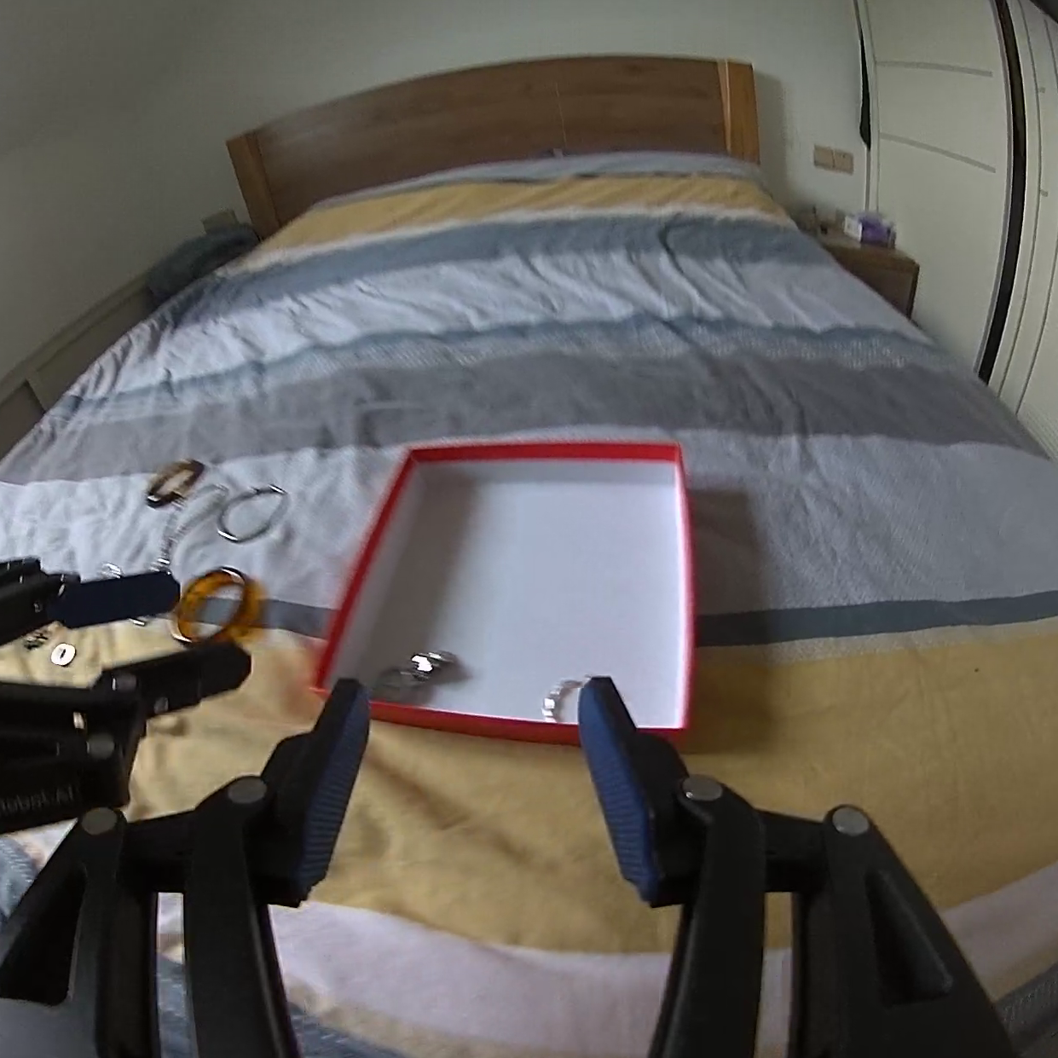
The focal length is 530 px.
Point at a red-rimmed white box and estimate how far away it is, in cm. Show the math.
Position in the image: (546, 561)
Edge pixels: (344, 592), (692, 592)
Size in the image = 692 - 344 = 348 px
True size ≈ 21.7 cm
Distance from the camera = focal length * true size / size in the image = 530 * 21.7 / 348 = 33.0 cm
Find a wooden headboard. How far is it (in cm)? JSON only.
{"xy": [361, 157], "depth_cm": 139.8}
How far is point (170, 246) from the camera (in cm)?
166.0
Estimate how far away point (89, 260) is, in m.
1.293
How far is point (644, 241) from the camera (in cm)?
83.5
